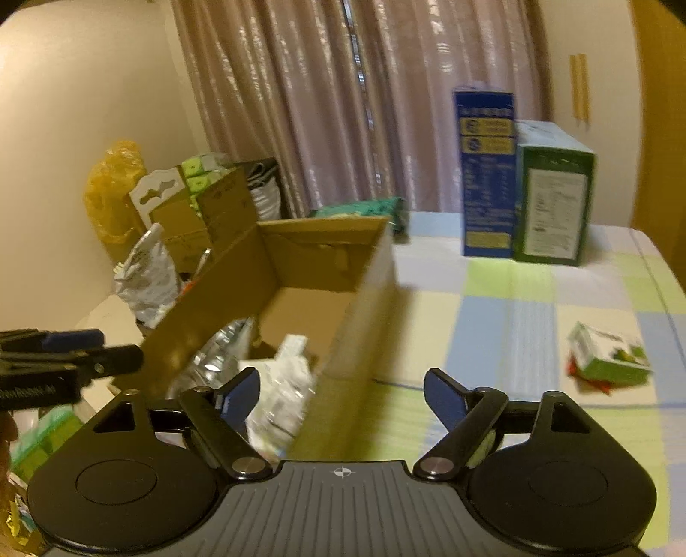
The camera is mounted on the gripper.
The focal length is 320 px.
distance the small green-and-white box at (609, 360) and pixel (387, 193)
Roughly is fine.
1.35 metres
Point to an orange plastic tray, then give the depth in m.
There isn't an orange plastic tray in this view.
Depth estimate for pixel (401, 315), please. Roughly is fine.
0.44 metres
